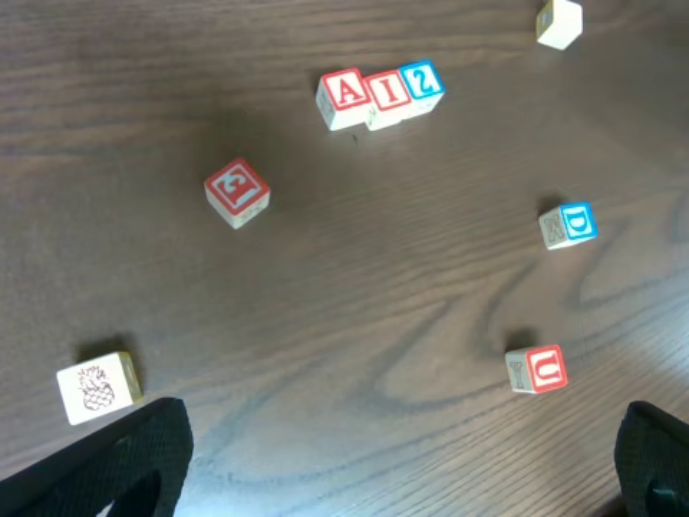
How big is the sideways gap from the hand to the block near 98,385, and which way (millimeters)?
Best guess: 164 millimeters left.
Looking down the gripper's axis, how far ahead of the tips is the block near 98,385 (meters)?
0.125 meters in the pointing direction.
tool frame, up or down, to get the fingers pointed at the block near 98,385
Move the gripper down.
